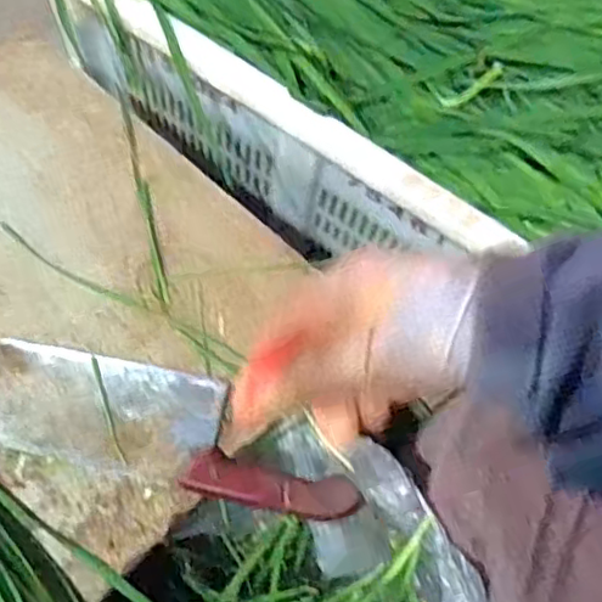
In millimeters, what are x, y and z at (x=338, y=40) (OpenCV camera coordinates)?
(32, -231, 689)

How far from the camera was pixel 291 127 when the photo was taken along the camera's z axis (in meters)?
0.59

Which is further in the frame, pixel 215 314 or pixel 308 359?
pixel 215 314

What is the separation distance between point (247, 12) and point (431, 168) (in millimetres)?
196

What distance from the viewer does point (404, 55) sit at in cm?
69.5

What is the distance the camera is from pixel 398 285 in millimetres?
332

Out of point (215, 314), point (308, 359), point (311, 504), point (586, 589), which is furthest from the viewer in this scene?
point (215, 314)

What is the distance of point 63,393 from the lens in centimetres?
54.8

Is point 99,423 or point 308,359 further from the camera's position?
point 99,423

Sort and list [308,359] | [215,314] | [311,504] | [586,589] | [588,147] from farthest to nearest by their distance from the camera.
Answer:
[588,147] → [215,314] → [311,504] → [586,589] → [308,359]

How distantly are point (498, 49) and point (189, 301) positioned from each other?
35.6 centimetres

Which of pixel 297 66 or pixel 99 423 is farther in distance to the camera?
pixel 297 66

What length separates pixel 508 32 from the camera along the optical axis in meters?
0.70

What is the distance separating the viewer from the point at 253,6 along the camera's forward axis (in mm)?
625

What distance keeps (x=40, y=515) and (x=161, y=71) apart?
398mm

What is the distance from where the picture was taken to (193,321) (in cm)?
58.0

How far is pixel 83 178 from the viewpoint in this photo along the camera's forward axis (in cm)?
61.7

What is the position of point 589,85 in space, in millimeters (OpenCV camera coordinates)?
(243, -182, 673)

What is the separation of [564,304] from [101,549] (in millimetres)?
363

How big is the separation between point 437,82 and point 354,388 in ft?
1.42

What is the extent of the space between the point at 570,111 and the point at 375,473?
0.35 metres

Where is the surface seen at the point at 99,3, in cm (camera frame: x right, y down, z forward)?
(-16.2, -23.8, 60.7)

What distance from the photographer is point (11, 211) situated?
60.0 centimetres
